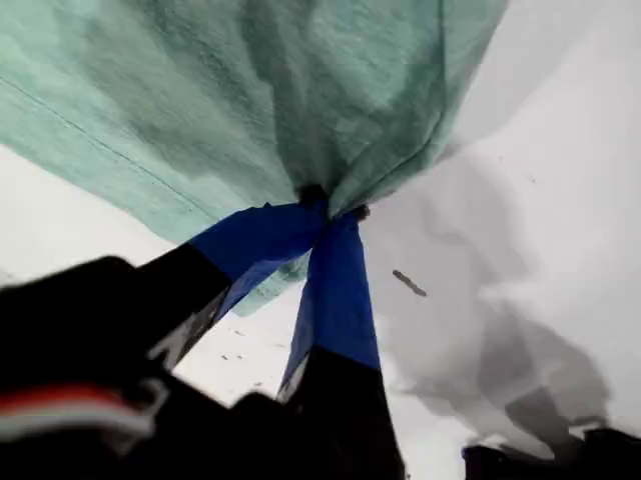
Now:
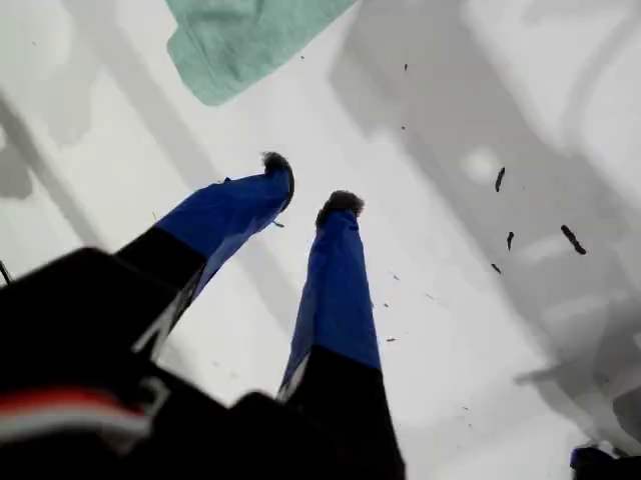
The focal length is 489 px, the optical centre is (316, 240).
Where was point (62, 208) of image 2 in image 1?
out of view
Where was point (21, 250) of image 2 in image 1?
out of view
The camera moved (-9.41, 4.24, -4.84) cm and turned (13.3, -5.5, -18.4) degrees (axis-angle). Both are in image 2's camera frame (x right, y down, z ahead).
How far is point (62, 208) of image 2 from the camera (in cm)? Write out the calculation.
Same point in image 1: out of view, so can't triangulate
Depth by eye ≈ 35.1 cm
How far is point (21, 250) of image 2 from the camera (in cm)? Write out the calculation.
Same point in image 1: out of view, so can't triangulate
Depth by eye ≈ 40.5 cm
